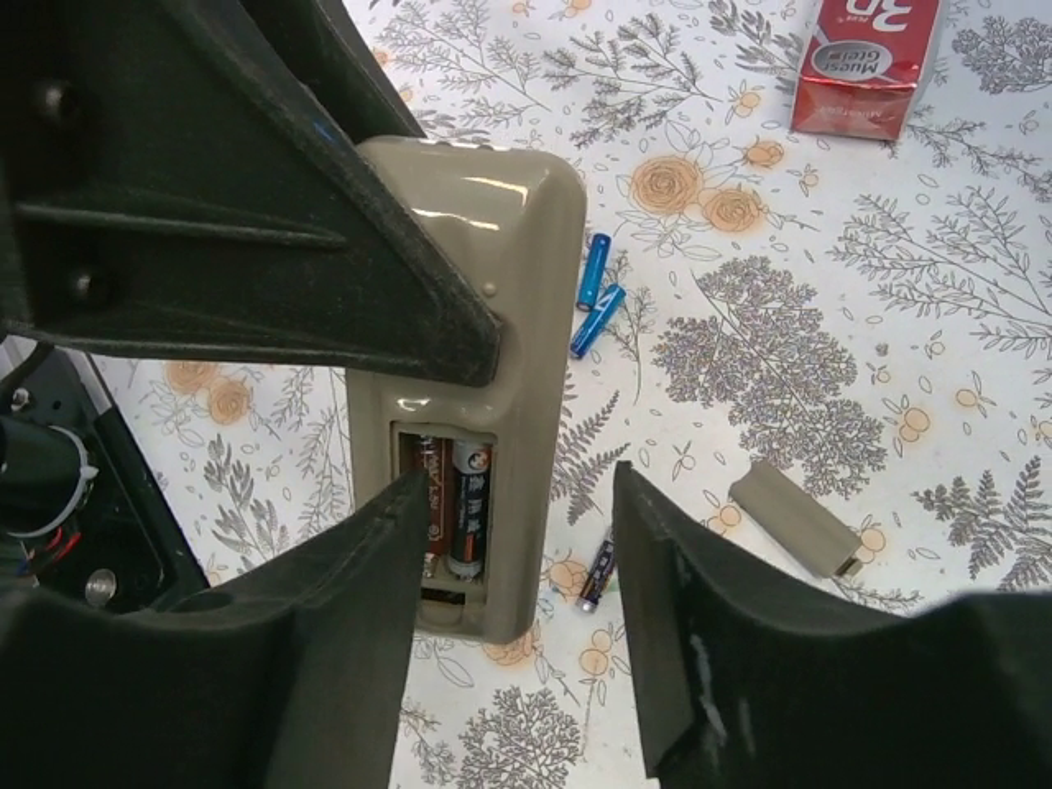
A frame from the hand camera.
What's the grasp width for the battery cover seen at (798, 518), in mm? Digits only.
25
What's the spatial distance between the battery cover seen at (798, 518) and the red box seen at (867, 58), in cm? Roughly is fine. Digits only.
23
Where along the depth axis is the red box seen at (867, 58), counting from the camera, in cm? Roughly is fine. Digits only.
32
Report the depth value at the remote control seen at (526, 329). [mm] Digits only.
127
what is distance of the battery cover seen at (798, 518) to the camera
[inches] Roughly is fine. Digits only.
11
